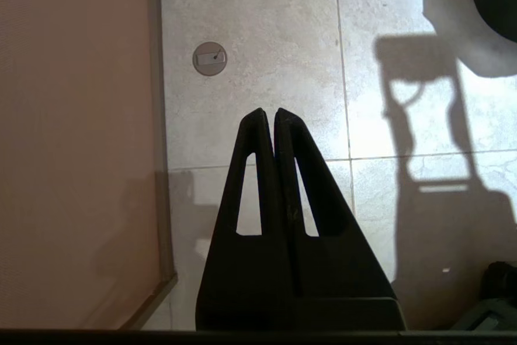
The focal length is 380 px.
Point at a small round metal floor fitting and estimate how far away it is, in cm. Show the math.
Pixel: (209, 56)
Edge pixels: (192, 58), (226, 58)
Span in the image = 226 − 192 = 34 px
Actual span ≈ 5.9 cm
Distance from the camera = focal length × actual span / span in the image = 380 × 5.9 / 34 = 65.9 cm
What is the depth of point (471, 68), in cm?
60.7
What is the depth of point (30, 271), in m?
0.286
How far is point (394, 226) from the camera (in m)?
0.603
